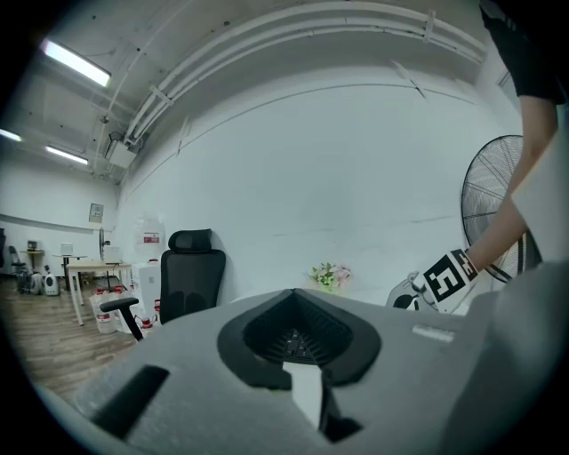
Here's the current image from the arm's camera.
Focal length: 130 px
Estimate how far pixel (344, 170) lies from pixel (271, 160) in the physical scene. Roughly 44.2 centimetres
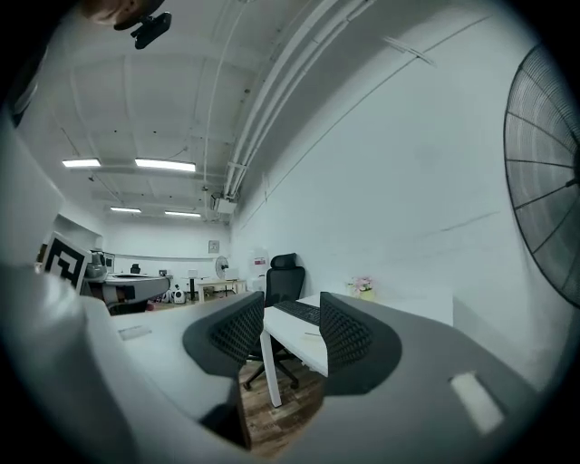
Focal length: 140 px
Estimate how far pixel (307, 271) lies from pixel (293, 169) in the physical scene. Roughly 119.0 centimetres
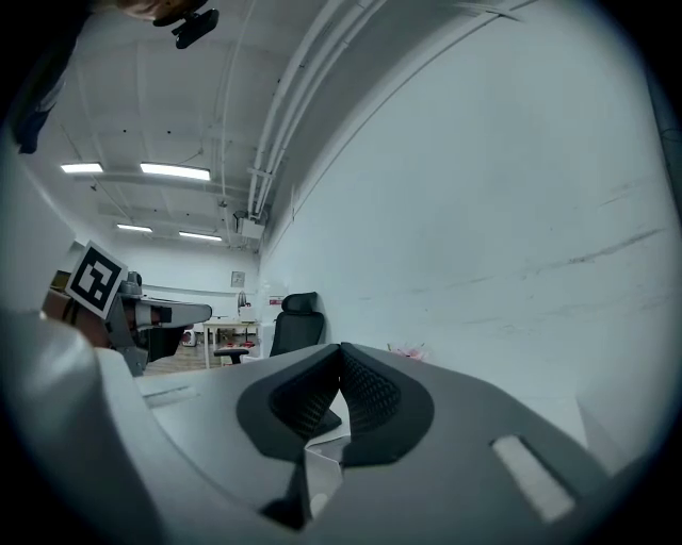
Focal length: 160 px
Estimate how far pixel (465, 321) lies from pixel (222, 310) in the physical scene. Roughly 597.2 centimetres
